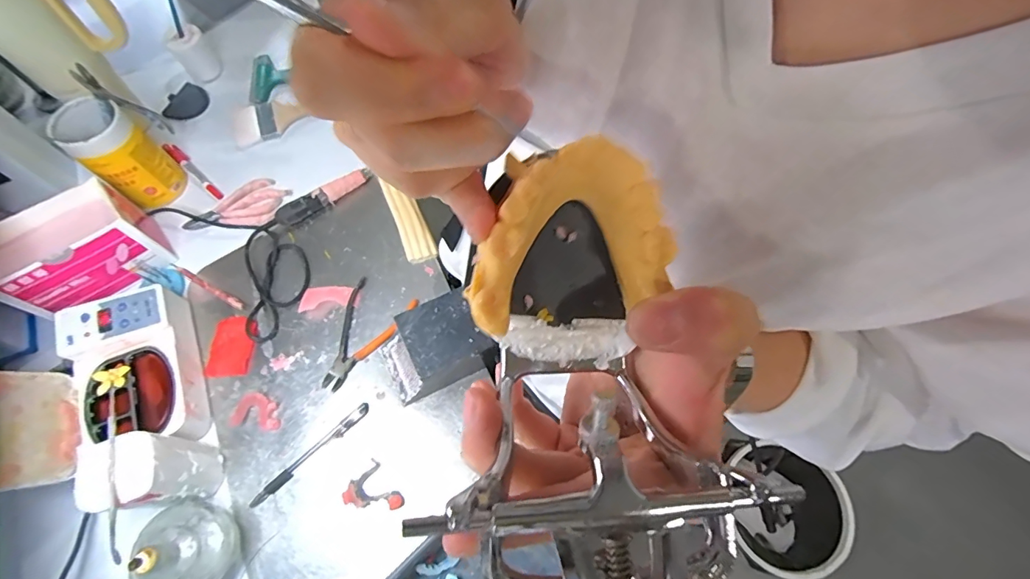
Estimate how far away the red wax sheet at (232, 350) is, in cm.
58.1
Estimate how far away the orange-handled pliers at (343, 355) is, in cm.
58.7
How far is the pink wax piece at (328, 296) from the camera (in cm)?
60.5
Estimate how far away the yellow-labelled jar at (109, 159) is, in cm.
61.4
